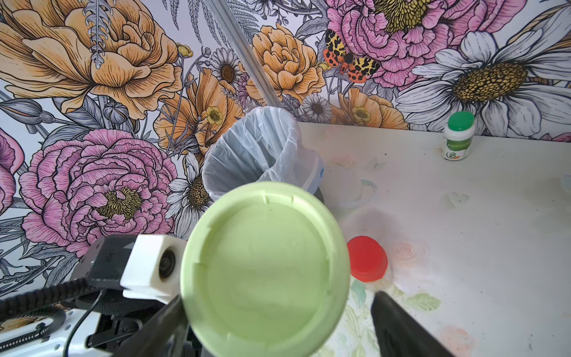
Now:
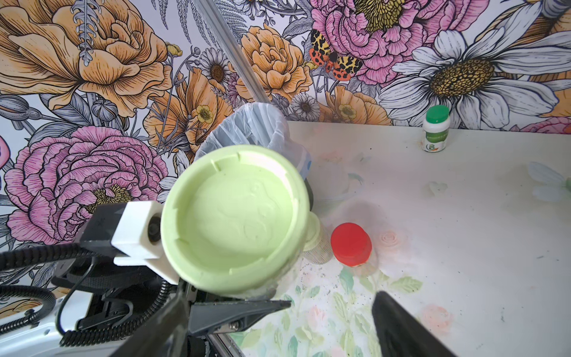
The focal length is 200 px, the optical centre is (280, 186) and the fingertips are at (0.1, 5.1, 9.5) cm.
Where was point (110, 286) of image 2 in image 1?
[119, 311]
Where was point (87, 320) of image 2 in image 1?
[97, 337]
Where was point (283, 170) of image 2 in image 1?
[317, 214]
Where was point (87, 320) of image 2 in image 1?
[97, 336]
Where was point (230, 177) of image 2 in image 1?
[256, 216]
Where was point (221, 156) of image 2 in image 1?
[246, 194]
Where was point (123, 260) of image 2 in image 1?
[132, 295]
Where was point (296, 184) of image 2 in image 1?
[333, 233]
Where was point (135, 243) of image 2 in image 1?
[145, 285]
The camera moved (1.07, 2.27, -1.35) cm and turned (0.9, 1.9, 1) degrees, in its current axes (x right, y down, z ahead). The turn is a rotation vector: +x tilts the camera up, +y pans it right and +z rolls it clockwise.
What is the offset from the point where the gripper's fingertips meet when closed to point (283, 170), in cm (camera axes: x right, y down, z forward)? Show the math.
Match in image 1: (317, 214)
Lens distortion: small
Corrected for the turn = (317, 214) rotated by (-0.9, -1.9, -1) degrees = (311, 216)
Disparity in y = 216 - 170 = 46 px
Pixels from centre = 216 - 186 = 30 px
Depth = (focal length · move down - pixels from centre · move ahead) / disparity = (200 · 2.27 - 30 · (-1.35)) / 46 = (454 - (-40.5)) / 46 = 494.5 / 46 = 10.8 cm
Right of the camera = (x - centre x) · depth / focal length = (283 - 280) · 10.8 / 200 = 0.2 cm
Down from the camera = (y - centre y) · depth / focal length = (170 - 186) · 10.8 / 200 = -0.9 cm
Offset = (right, down, depth) - fingertips = (0.2, -0.9, 10.8) - (0.1, 5.1, 9.5) = (0.1, -6.0, 1.3) cm
Between the fingers? no
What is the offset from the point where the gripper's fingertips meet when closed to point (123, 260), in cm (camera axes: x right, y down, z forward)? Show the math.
Match in image 1: (132, 295)
Lens distortion: small
Corrected for the turn = (132, 295) rotated by (-0.9, -1.9, -1) degrees = (122, 305)
Disparity in y = 305 - 260 = 45 px
Pixels from centre = 305 - 186 = 119 px
Depth = (focal length · move down - pixels from centre · move ahead) / disparity = (200 · 2.27 - 119 · (-1.35)) / 45 = (454 - (-160.65)) / 45 = 614.65 / 45 = 13.7 cm
Right of the camera ≈ -10.8 cm
Down from the camera ≈ 4.7 cm
Offset = (right, down, depth) - fingertips = (-10.8, 4.7, 13.7) - (0.1, 5.1, 9.5) = (-10.9, -0.4, 4.2) cm
Between the fingers? no
